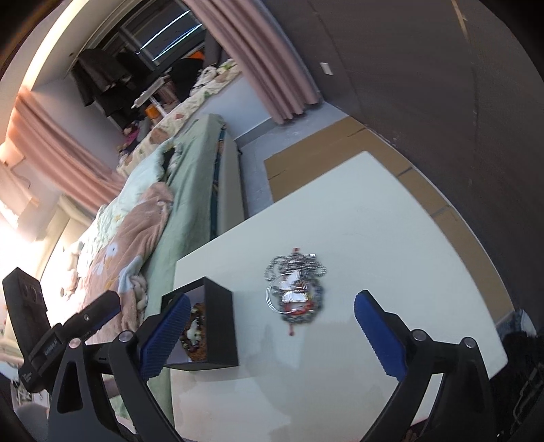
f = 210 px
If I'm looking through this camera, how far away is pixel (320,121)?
134 centimeters.
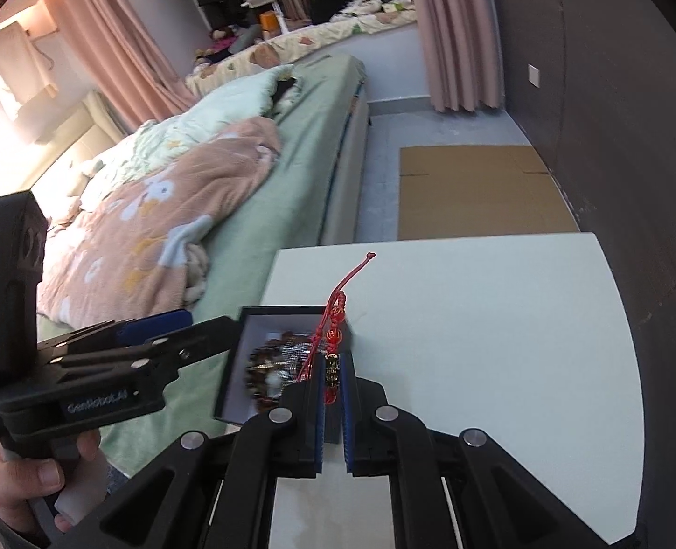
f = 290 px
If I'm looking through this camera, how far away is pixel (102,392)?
7 centimeters.
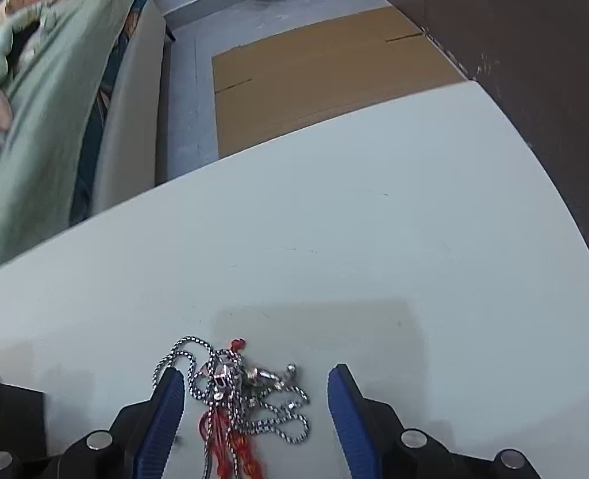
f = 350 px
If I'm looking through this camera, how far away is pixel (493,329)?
13 centimeters.
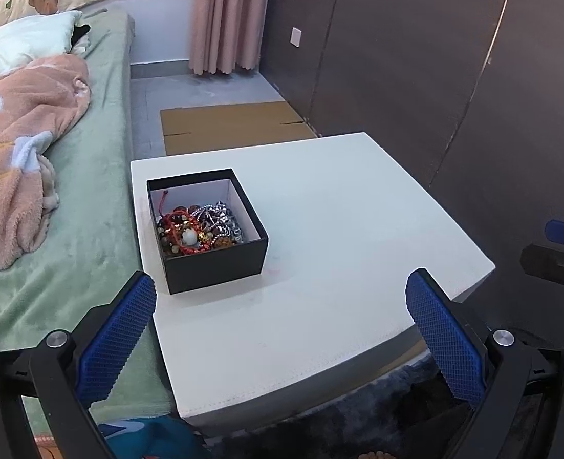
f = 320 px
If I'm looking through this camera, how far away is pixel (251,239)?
35 centimeters.
